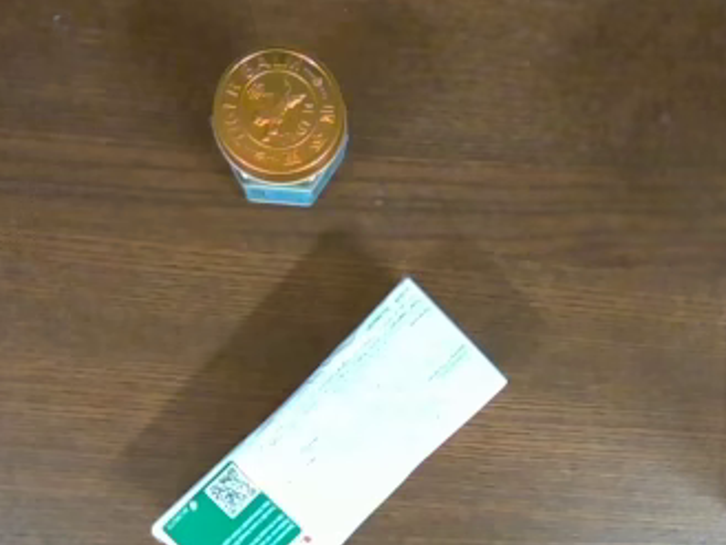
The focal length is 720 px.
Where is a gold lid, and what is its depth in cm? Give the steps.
Position in the image: (279, 109)
Edges: (212, 115), (345, 115)
Size in pixels = 345 − 212 = 133 px
Real size ≈ 3.9 cm
Depth = focal length × real size / size in pixels = 720 × 3.9 / 133 = 21.1 cm
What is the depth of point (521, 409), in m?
0.278
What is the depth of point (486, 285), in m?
0.275
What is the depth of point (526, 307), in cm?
27.7
